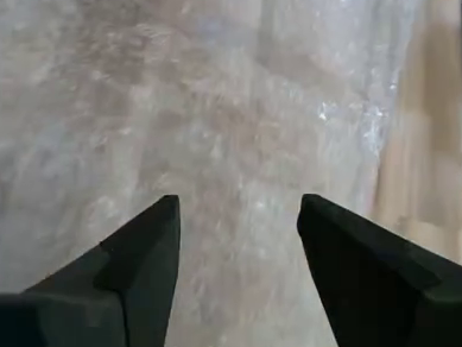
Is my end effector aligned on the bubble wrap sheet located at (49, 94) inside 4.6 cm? no
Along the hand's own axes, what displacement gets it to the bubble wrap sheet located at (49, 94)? left by 7.7 cm, up by 2.0 cm, forward by 6.0 cm
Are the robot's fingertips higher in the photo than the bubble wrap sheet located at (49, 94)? no
